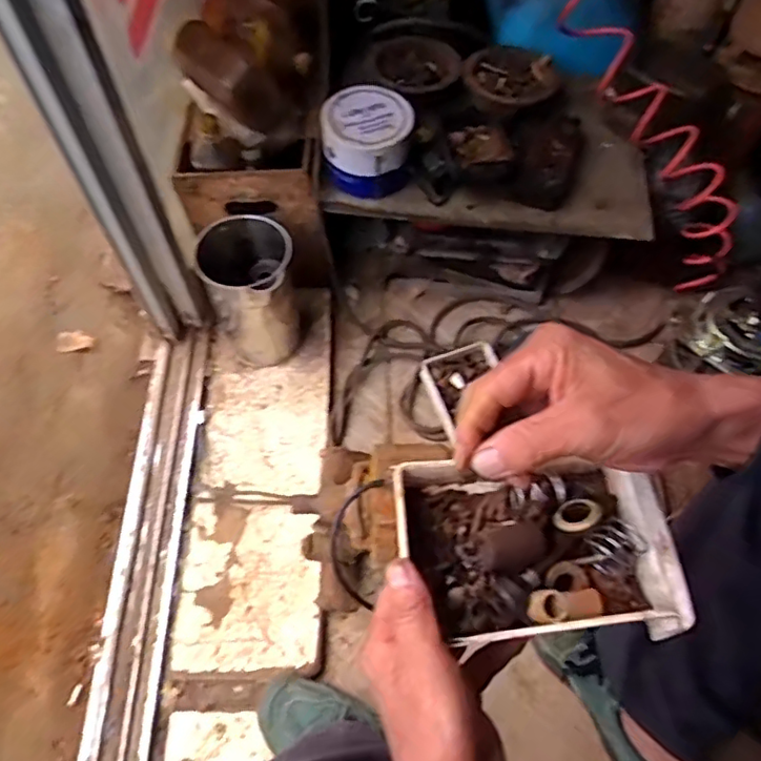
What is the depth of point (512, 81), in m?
0.931
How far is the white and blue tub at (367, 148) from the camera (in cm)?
85.3
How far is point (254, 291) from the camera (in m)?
0.851
